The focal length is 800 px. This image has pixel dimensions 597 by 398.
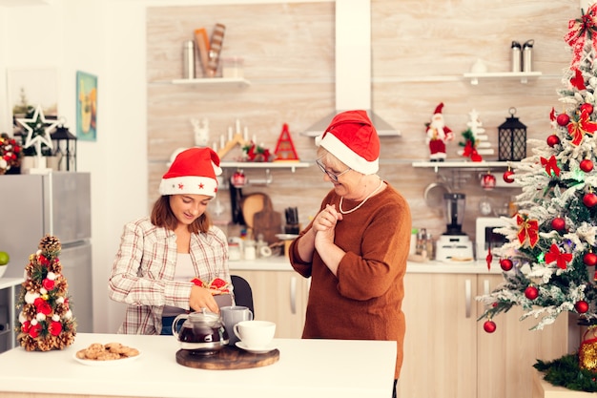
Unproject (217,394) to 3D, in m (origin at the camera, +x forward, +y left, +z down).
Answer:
(2.06, 0.21, 0.50)

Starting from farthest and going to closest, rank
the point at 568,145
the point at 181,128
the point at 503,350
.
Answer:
the point at 181,128 → the point at 503,350 → the point at 568,145

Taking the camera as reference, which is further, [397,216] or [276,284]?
[276,284]

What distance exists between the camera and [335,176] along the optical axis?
8.96ft

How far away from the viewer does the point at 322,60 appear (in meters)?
5.25

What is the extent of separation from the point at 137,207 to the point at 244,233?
0.78 meters

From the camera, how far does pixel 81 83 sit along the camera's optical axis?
197 inches

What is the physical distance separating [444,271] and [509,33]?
159 cm

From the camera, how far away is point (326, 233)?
271 centimetres

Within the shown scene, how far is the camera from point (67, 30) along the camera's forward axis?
486 centimetres

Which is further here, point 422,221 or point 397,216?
point 422,221

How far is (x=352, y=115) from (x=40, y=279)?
117 centimetres

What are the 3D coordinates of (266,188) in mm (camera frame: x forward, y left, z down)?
(5359, 214, -70)

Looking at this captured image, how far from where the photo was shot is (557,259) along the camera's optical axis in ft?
11.6

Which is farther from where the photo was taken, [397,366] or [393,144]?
[393,144]

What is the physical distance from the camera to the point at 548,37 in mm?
5012

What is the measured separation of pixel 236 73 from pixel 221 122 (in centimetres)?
38

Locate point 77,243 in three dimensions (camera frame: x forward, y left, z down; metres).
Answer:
(4.64, 1.28, 0.26)

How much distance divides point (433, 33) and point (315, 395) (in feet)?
11.7

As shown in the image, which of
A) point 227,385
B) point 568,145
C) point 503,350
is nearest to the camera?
point 227,385

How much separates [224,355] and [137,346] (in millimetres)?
351

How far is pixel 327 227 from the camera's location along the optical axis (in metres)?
2.68

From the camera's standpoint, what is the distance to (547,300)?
146 inches
